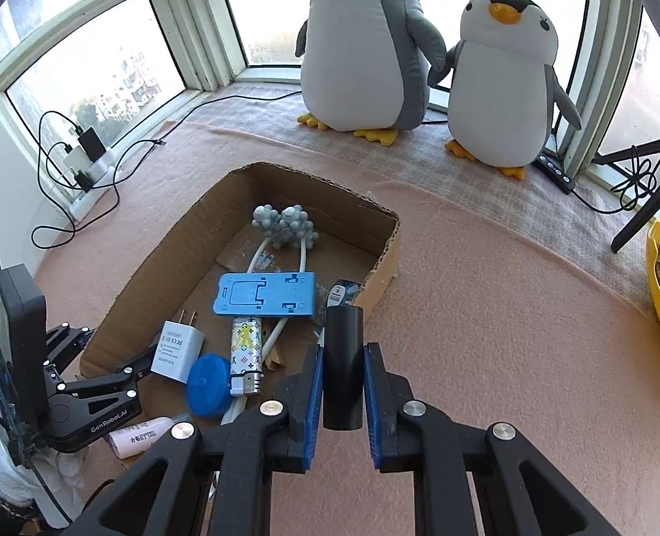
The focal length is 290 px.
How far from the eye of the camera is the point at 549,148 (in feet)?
0.95

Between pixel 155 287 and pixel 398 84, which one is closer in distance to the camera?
pixel 155 287

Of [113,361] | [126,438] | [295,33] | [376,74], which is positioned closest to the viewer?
[126,438]

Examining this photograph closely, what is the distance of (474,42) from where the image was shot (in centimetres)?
19.9

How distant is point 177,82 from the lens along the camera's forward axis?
20.71 inches

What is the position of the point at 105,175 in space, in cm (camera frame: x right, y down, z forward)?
(-43.1, -18.0, 41.7)

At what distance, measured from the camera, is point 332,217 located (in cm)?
25.1

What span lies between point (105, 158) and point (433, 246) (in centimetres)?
59.2

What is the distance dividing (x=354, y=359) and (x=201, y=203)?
0.21 meters

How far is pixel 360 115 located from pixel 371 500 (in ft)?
1.29

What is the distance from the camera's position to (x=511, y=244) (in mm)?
240

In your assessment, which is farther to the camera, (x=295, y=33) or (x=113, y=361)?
(x=295, y=33)

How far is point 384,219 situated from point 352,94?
206 mm

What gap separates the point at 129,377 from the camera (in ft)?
0.57

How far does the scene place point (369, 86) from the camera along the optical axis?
29.3 centimetres

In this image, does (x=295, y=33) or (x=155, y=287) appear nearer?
(x=155, y=287)

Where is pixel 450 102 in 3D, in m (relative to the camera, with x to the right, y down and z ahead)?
(0.135, -0.190, 0.274)

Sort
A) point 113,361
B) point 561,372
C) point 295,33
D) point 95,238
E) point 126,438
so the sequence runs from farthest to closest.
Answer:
point 295,33, point 95,238, point 113,361, point 561,372, point 126,438

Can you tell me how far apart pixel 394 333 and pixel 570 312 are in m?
0.17

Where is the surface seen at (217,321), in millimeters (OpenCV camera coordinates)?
(-101, 47, 243)

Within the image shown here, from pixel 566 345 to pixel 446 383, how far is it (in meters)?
0.12

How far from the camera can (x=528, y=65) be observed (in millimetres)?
178

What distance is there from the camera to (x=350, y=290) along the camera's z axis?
205 mm
